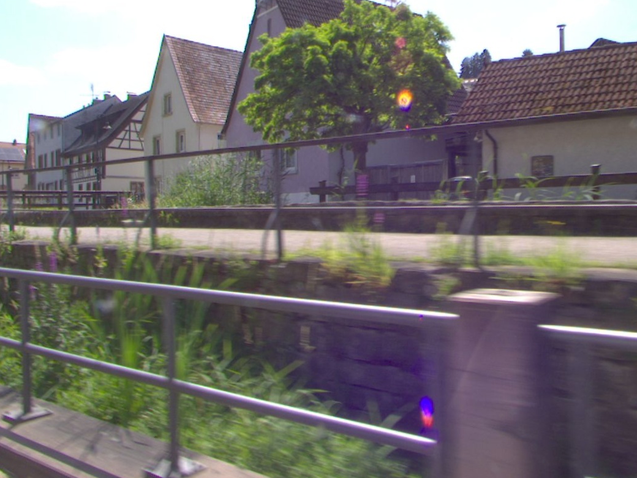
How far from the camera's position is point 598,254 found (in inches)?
169

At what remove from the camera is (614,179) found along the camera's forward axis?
1050cm

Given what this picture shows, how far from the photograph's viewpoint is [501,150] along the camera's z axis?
13.8m

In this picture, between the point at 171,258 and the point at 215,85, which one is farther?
the point at 215,85

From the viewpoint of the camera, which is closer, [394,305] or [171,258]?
[394,305]

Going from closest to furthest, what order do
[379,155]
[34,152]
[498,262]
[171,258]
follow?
[498,262] < [171,258] < [379,155] < [34,152]

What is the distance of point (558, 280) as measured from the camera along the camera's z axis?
11.3 feet

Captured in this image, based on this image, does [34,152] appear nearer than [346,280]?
No

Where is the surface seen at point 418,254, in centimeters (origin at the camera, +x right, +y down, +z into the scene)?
(82, 12, 483)

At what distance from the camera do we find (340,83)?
14.7m

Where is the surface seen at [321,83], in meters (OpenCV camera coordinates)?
(0.09, -3.40, 13.71)

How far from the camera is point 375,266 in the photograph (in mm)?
4352

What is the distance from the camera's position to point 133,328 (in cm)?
689

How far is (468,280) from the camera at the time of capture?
391 centimetres

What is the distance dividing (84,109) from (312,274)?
65813mm

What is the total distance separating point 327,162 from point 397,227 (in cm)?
1551

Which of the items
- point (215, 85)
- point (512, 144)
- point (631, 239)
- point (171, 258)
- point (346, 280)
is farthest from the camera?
point (215, 85)

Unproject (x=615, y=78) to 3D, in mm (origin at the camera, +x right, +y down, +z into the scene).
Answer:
(6590, -3440, 12490)

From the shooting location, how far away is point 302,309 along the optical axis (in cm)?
501

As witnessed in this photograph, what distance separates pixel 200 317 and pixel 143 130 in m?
43.0

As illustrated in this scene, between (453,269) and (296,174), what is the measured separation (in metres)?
21.1

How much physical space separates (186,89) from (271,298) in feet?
123

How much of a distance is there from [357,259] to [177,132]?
3967cm
